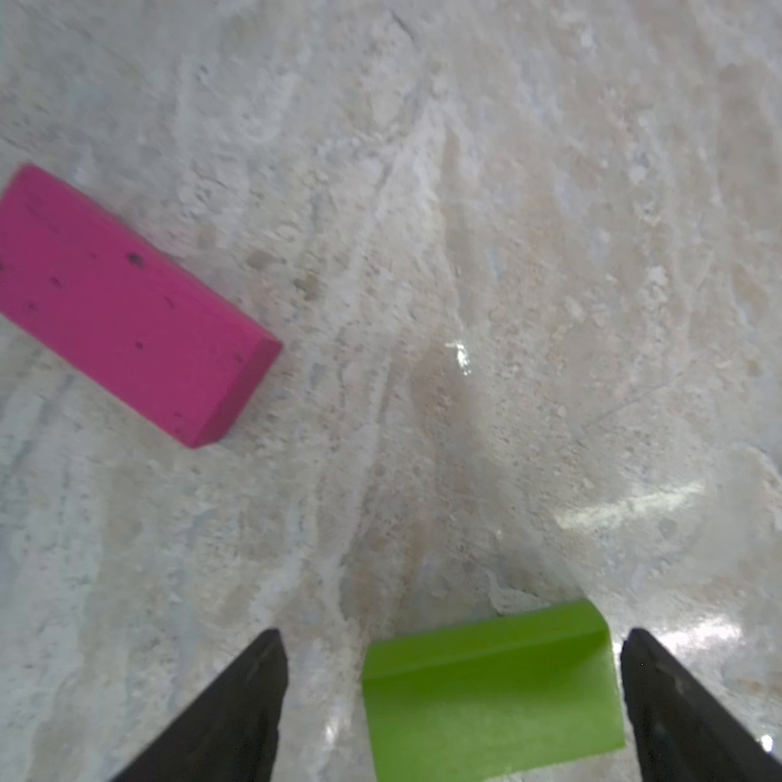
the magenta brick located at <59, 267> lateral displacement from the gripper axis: left by 8 centimetres
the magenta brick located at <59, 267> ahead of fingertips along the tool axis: 3 centimetres
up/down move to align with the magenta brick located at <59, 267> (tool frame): up by 7 centimetres
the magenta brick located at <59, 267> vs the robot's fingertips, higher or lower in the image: higher
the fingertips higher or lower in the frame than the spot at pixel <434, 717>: higher
